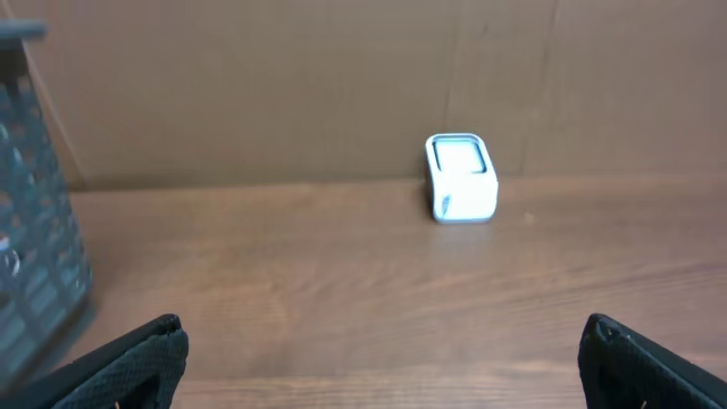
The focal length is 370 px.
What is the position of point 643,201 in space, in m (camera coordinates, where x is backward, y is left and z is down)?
(-0.572, -0.436, -0.006)

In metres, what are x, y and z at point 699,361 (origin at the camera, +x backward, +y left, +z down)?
(-0.334, -0.304, 0.143)

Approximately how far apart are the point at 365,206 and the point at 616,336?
0.51 meters

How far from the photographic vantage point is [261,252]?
19.05 inches

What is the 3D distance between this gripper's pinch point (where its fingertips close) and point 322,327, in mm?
299

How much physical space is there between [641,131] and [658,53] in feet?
0.41

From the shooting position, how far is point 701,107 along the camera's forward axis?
1.998 ft

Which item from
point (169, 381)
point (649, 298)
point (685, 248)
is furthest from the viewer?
point (685, 248)

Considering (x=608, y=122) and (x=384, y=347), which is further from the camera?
(x=608, y=122)

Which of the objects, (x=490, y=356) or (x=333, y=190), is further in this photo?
(x=333, y=190)

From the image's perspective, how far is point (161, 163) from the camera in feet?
2.20

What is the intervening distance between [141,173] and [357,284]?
0.50 meters

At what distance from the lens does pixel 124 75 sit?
590mm

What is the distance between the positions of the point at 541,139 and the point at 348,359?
0.50 meters

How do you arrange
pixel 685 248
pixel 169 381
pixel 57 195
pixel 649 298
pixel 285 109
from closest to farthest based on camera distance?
1. pixel 169 381
2. pixel 57 195
3. pixel 649 298
4. pixel 685 248
5. pixel 285 109

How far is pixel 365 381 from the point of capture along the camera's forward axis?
325mm

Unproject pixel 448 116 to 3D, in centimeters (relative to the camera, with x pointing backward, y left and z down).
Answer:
(-61.2, -13.7, -14.8)

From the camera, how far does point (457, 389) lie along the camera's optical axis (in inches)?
12.43

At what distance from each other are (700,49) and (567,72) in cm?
20.0

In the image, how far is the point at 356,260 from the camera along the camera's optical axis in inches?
18.37

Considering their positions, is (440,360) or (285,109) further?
(285,109)

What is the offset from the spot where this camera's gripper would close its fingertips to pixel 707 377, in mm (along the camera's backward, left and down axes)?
(34, -58, -5)

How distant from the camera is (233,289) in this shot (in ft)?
1.40

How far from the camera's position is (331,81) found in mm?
584

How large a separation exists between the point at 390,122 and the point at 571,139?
0.32 m

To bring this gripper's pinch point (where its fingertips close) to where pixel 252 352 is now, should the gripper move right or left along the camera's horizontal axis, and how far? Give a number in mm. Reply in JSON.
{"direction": "left", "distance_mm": 107}

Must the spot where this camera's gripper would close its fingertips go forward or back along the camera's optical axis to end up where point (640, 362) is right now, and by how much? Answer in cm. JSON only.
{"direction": "back", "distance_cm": 2.6}
